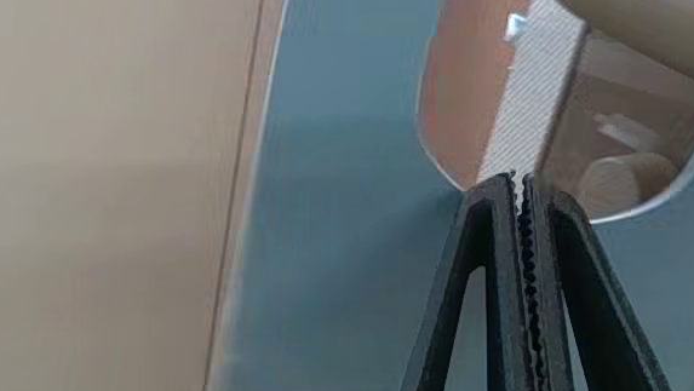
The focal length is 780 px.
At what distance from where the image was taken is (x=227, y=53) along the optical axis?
1.642 ft

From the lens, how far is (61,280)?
1.726 ft

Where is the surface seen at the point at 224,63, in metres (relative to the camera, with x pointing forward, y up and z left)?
(0.503, 0.081, 0.075)

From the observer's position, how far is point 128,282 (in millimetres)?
552

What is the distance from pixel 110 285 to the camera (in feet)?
1.790

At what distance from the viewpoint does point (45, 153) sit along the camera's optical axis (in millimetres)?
481

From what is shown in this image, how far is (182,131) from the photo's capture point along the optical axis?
20.23 inches

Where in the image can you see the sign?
(342, 264)

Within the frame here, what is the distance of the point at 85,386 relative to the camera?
57.3cm

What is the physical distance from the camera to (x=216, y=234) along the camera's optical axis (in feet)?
1.863
